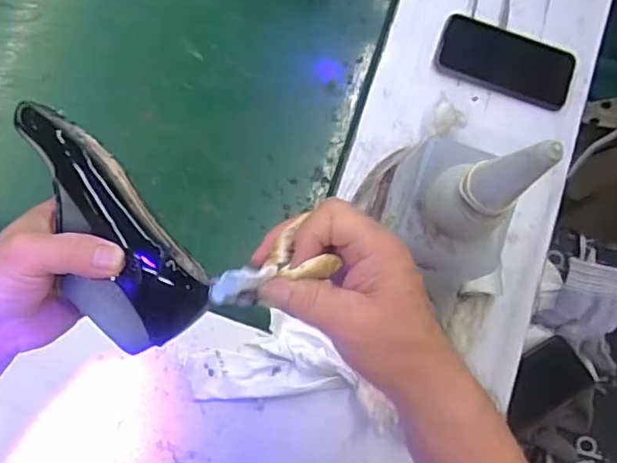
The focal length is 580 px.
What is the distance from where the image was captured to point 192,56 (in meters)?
0.75

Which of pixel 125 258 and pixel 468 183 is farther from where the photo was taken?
pixel 468 183

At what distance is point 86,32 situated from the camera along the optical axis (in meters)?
0.76

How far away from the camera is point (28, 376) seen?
582 mm

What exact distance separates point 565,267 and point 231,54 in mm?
521

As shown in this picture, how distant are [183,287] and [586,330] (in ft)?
2.02

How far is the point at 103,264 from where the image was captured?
0.33 meters

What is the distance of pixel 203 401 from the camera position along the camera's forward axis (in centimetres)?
60.2

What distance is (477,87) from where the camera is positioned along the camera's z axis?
30.23 inches

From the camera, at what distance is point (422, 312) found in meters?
0.34

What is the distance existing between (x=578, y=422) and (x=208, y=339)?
19.01 inches

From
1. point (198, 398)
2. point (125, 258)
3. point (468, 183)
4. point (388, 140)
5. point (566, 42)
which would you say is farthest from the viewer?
point (566, 42)

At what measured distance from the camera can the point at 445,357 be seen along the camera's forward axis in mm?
345

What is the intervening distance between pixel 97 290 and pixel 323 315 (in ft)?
0.48

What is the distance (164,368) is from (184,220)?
187 millimetres

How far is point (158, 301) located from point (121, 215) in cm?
5.8

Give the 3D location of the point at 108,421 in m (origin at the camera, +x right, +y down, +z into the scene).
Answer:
(-0.218, 0.207, 0.585)

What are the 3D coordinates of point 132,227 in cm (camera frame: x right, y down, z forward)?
(-11.1, -0.3, 35.0)

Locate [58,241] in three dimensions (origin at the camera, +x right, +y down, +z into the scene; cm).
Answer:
(-15.0, 0.6, 32.8)

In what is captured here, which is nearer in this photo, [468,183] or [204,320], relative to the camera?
[468,183]

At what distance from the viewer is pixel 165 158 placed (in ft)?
2.23

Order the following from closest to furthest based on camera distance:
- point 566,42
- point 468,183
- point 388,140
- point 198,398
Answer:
1. point 468,183
2. point 198,398
3. point 388,140
4. point 566,42

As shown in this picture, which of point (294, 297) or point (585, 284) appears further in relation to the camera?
point (585, 284)
